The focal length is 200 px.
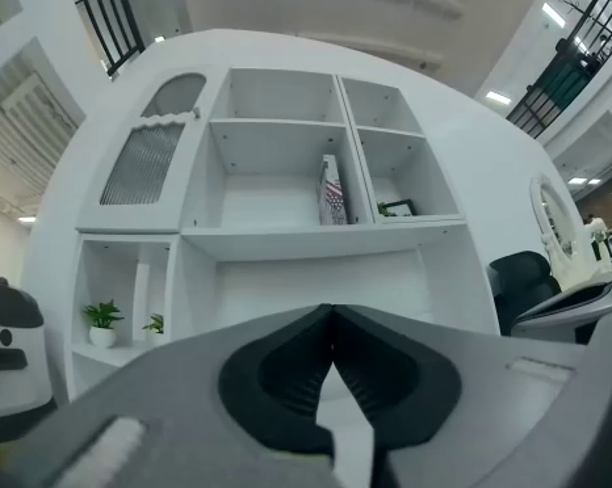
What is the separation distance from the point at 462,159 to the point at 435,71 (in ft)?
15.30

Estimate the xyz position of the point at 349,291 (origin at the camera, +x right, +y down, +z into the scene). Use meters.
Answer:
(0.136, 0.154, 0.615)

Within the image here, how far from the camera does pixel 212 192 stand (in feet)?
1.71

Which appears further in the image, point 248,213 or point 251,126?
point 248,213

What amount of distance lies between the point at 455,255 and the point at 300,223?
1.605 ft

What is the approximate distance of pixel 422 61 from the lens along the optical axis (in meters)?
2.78

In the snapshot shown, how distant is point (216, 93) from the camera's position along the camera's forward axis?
460mm

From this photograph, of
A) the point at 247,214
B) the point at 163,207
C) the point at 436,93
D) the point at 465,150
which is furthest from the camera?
the point at 436,93

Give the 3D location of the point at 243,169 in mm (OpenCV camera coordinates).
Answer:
(-222, -253, 648)

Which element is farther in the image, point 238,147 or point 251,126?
point 238,147

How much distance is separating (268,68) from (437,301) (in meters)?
1.01

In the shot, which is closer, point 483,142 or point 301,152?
point 301,152

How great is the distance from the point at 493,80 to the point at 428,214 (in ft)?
16.61

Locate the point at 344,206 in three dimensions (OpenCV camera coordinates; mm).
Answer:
(105, -101, 524)

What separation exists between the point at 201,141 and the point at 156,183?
146 millimetres

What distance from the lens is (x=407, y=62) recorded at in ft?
9.46

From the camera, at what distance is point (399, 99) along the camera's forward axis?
0.60m

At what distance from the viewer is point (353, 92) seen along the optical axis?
2.053 feet

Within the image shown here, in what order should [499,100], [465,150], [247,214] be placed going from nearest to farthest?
[247,214]
[465,150]
[499,100]

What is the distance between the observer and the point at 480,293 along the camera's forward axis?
407 millimetres

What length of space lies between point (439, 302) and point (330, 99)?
2.733 ft

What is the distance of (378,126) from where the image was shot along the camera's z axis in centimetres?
79.4

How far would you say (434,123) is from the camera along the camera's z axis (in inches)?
33.95
